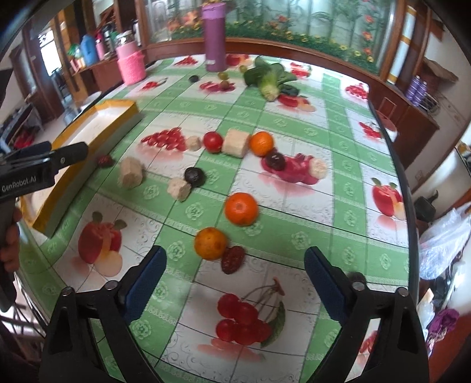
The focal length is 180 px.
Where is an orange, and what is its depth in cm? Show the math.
Pixel: (241, 209)
Edges: (224, 209), (258, 209)
Size in pixels = 258 - 224 = 34 px
Actual size ≈ 3.4 cm
Distance = focal length · actual size / size in pixels = 180 · 3.4 / 34 = 18.0 cm
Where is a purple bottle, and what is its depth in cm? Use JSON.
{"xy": [216, 43], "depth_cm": 35.5}
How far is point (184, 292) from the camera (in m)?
0.158
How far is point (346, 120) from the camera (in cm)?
32.2
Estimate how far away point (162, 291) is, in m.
0.157
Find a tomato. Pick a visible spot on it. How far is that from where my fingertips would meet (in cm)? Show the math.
Where the fingertips would meet: pixel (235, 246), depth ≈ 12.9 cm
Tomato: pixel (213, 140), depth ≈ 23.2 cm
Forward = object depth - fingertip depth = 23.2 - 12.9 = 10.3 cm
Right of the fingertips ≈ -2.8 cm
Down from the fingertips ≈ -11.1 cm
Straight-line distance = √(forward² + right² + down²) = √(10.3² + (-2.8)² + (-11.1)²) = 15.4 cm
